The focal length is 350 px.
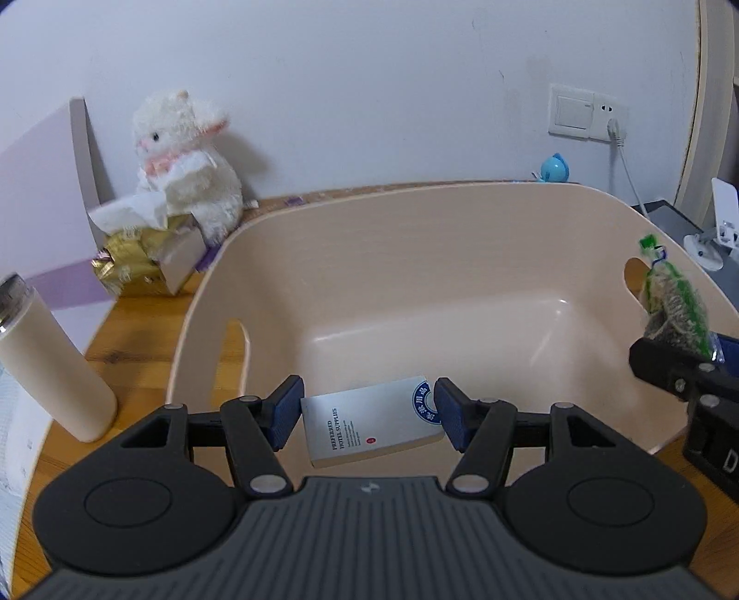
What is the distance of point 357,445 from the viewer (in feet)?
0.423

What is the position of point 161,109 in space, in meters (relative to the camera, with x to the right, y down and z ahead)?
(-0.277, -0.248, 0.338)

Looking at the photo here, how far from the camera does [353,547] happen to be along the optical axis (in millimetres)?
43

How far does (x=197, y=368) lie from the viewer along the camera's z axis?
0.472 ft

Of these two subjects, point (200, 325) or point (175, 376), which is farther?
point (200, 325)

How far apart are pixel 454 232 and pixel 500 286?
7.3 cm

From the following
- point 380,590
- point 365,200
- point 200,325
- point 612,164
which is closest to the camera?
point 380,590

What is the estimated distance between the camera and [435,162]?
517 millimetres

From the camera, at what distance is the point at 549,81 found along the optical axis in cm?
41.4

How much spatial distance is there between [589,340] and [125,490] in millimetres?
317

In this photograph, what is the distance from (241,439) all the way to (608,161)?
70.3cm

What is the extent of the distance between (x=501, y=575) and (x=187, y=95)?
0.524 metres

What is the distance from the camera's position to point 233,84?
40.8 centimetres

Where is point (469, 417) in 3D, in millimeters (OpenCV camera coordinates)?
(31, 38, 102)

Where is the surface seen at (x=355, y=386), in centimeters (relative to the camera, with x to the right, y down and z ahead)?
(-1.3, 6.7, 25.4)

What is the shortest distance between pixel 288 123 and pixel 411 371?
0.412 metres

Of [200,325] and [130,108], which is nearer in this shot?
[200,325]

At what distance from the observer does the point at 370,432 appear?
0.433ft

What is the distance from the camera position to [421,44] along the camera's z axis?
0.388 metres

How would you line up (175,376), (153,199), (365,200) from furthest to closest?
(153,199), (365,200), (175,376)

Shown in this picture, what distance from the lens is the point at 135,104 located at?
397mm

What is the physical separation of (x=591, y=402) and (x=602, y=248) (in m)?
0.126

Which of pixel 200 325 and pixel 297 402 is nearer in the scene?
pixel 297 402
